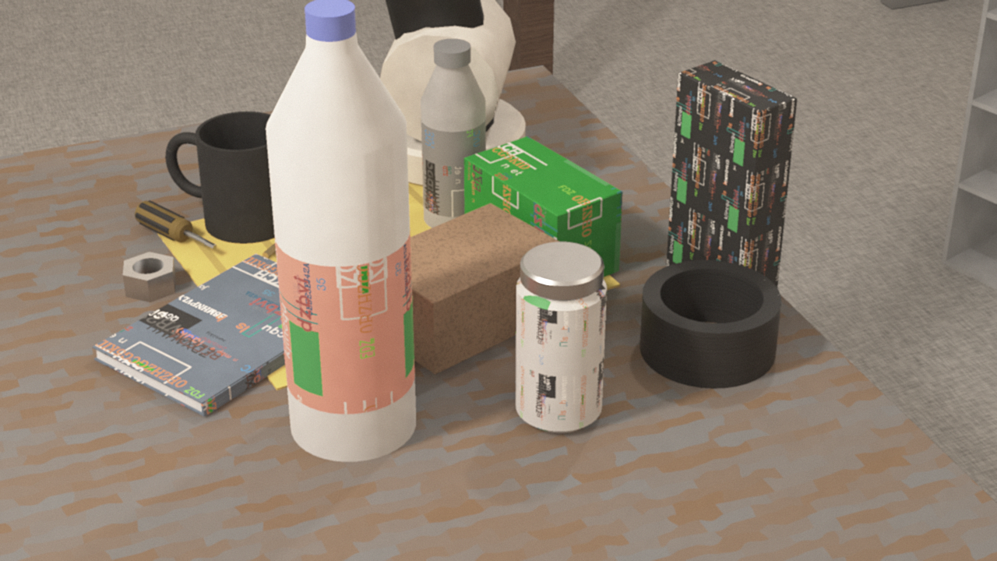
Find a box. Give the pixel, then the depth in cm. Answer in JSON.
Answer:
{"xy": [730, 169], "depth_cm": 123.0}

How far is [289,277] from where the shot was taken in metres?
1.059

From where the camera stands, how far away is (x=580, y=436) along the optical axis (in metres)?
1.142

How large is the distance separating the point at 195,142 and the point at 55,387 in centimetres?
26.9

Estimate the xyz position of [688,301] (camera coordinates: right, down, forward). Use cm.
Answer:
(14.5, 1.6, 125.5)

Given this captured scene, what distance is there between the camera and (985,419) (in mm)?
2167

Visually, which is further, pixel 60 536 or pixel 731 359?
pixel 731 359

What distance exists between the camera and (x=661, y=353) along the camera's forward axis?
3.924 ft

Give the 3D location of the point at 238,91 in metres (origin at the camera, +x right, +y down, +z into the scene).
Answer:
(-0.479, -0.348, 3.033)

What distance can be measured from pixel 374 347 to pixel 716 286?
304mm

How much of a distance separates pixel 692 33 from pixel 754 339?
216.0cm

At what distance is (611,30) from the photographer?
3275 millimetres

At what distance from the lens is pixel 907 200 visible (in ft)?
8.783

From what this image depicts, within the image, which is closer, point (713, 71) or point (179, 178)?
point (713, 71)

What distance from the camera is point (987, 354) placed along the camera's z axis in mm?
2296

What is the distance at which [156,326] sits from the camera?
1.236 meters

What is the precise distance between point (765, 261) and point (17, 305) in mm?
583

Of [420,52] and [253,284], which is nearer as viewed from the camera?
[253,284]
